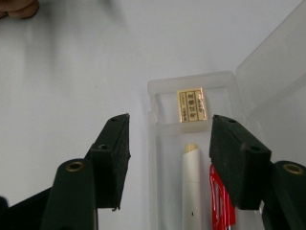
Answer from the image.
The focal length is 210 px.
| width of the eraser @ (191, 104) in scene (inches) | 0.8 |
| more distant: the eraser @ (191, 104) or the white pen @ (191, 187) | eraser |
